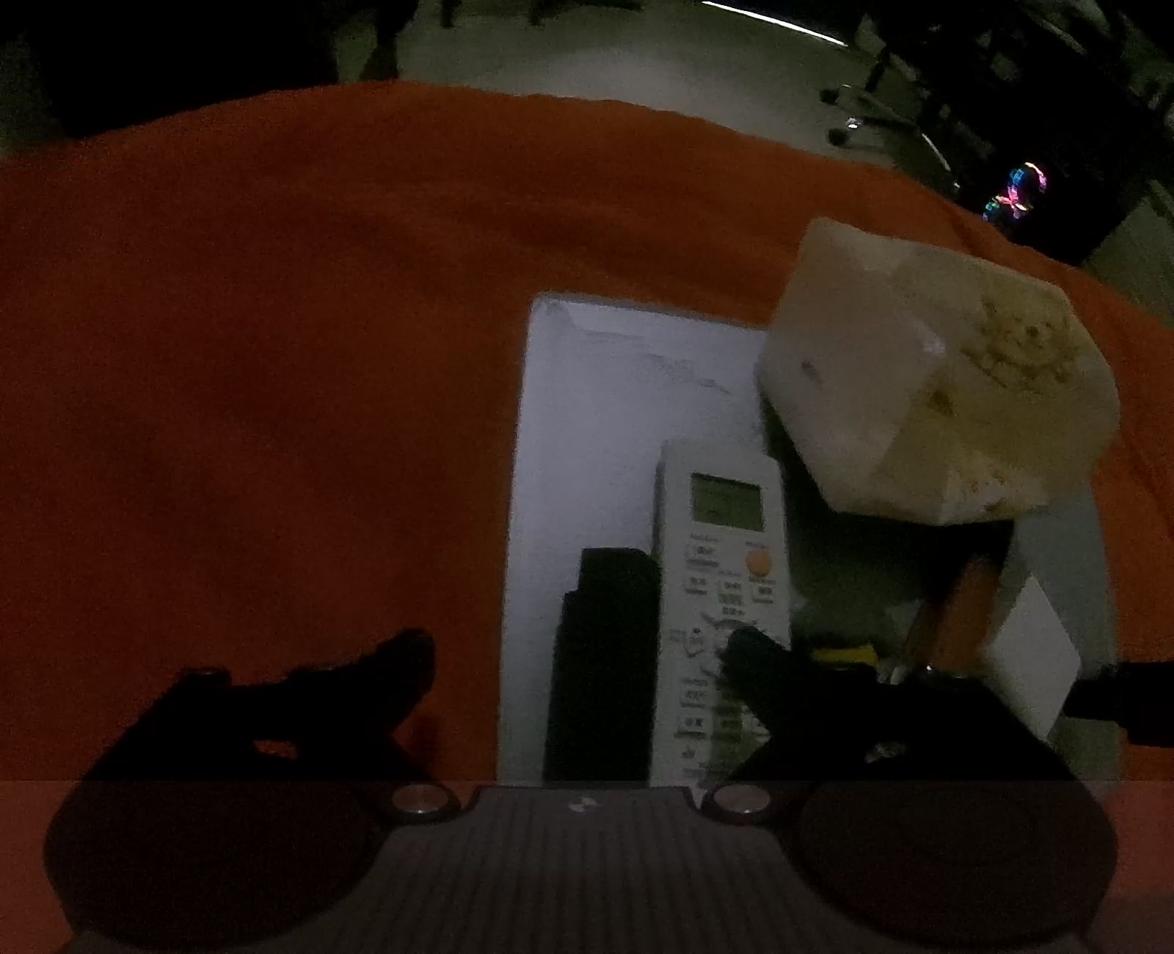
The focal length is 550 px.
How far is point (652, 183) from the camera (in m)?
0.313
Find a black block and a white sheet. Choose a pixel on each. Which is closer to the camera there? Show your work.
Black block: pixel (604, 660), depth ≈ 15.3 cm
White sheet: pixel (587, 410), depth ≈ 20.0 cm
Compare the depths: 15.3 < 20.0
Answer: black block
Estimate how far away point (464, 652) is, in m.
0.198
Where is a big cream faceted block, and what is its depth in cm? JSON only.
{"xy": [932, 382], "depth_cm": 14.0}
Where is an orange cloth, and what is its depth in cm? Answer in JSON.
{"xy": [257, 366], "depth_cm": 23.0}
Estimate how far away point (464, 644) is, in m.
0.199
